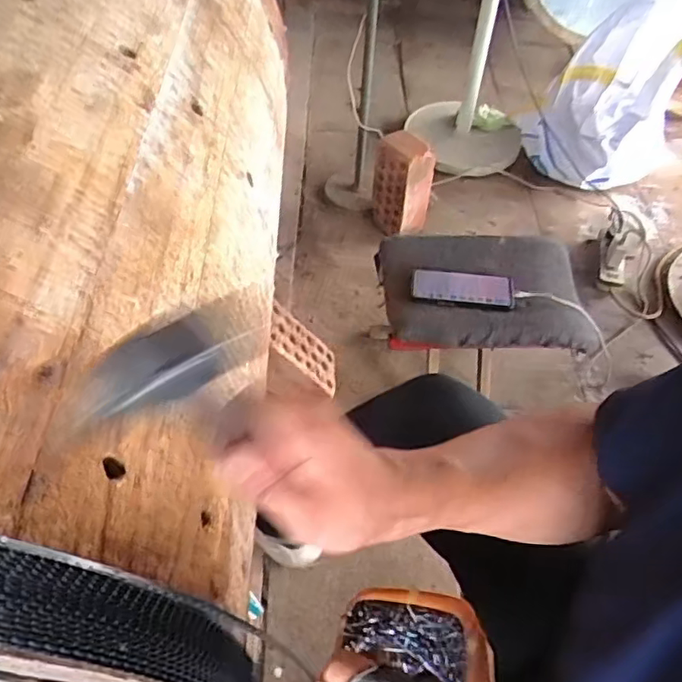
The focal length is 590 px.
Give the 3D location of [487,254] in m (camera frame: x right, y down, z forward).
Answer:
(0.247, -0.146, 1.012)

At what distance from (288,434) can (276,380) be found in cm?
71.5

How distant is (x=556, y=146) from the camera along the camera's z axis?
1410 mm

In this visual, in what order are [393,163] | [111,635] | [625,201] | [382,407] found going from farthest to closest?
[625,201] > [393,163] > [382,407] > [111,635]

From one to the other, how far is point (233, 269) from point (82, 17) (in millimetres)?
272

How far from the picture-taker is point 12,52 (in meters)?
0.487

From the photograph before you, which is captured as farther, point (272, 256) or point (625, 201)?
point (625, 201)

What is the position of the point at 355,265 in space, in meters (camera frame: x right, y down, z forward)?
(0.037, -0.189, 1.497)

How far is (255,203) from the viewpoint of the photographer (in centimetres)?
69.1

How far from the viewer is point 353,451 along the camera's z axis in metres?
0.344

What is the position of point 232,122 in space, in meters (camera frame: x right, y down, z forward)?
(-0.125, -0.252, 0.695)

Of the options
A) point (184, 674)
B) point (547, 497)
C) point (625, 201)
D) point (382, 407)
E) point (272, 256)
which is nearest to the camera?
point (184, 674)

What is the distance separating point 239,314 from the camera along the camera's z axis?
580 millimetres

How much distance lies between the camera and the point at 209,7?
2.501ft

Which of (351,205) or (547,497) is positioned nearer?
(547,497)

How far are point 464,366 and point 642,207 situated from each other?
744 mm

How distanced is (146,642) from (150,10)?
2.038ft

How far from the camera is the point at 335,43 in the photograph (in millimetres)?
1939

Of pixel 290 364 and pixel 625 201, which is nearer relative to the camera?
pixel 290 364

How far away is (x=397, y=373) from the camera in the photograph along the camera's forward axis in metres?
1.162

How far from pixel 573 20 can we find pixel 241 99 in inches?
55.32

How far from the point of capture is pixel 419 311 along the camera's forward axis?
925 millimetres

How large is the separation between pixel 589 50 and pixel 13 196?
1.499 metres
